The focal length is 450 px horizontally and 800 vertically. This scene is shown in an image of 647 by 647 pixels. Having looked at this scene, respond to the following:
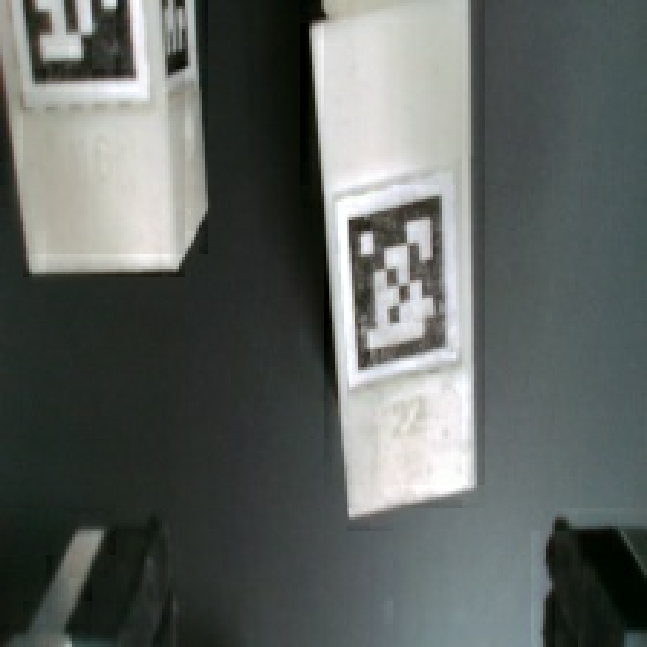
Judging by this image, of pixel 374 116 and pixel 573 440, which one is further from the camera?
pixel 573 440

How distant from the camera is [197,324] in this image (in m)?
0.129

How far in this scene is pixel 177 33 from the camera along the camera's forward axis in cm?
9.7

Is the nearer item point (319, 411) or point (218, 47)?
point (218, 47)

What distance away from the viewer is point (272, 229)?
0.125 meters

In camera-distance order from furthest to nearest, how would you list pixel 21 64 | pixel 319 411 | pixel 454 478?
pixel 319 411 > pixel 454 478 > pixel 21 64

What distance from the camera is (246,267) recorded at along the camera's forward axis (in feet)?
0.415

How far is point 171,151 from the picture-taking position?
0.297 feet

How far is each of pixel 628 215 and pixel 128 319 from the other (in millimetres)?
142

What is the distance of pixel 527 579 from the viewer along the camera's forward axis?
15.3cm

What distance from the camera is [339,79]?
8.9 cm

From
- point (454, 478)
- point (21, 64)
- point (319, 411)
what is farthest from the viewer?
point (319, 411)

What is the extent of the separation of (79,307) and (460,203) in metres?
0.102

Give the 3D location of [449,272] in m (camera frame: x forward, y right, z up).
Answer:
(0.098, 0.026, 0.006)

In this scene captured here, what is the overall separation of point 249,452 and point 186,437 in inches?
0.74

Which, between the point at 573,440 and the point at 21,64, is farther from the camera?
the point at 573,440

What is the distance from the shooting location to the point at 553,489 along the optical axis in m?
0.147

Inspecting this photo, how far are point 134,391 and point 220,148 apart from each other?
0.048m

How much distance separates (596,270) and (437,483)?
64 mm

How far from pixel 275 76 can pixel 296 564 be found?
85 millimetres

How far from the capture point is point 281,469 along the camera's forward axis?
14.0 cm

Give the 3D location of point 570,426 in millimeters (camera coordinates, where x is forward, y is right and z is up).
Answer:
(143, 75, -19)

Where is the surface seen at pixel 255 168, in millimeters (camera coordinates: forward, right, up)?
(121, -19, 22)
